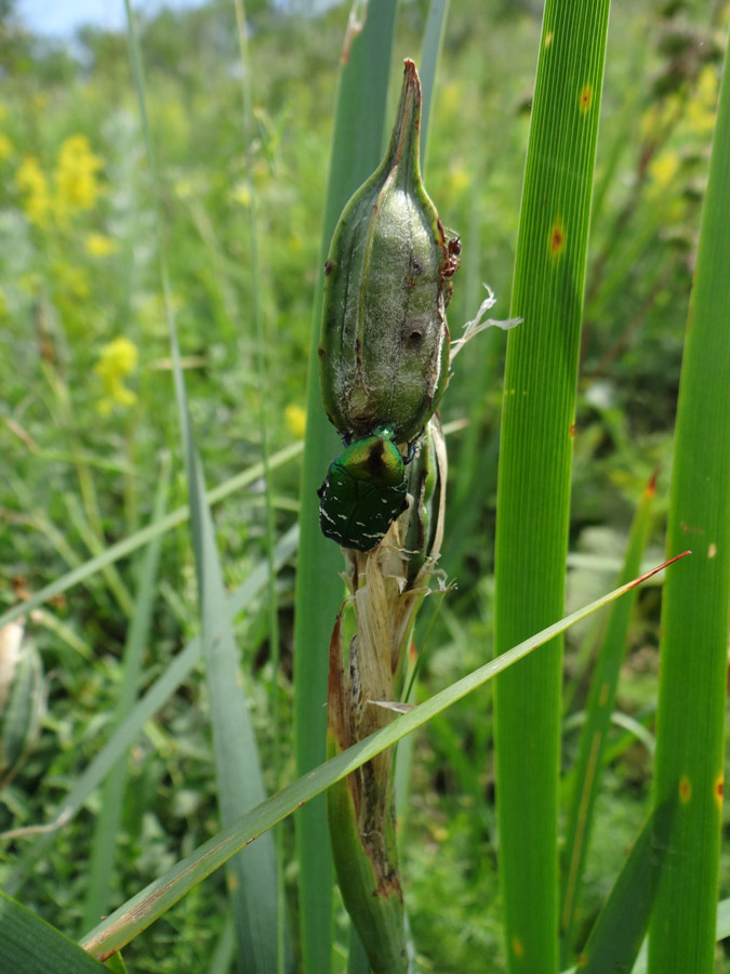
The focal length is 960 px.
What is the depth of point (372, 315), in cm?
12.4
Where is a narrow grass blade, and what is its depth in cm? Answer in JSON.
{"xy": [223, 659], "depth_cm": 20.1}
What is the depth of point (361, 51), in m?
0.17
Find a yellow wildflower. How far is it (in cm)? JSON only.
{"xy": [76, 175], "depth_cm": 66.8}
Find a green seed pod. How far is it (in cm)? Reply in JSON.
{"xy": [387, 294], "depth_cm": 12.4}
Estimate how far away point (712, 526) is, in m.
0.16
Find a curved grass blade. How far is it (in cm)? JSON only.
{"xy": [307, 790], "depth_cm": 13.3}
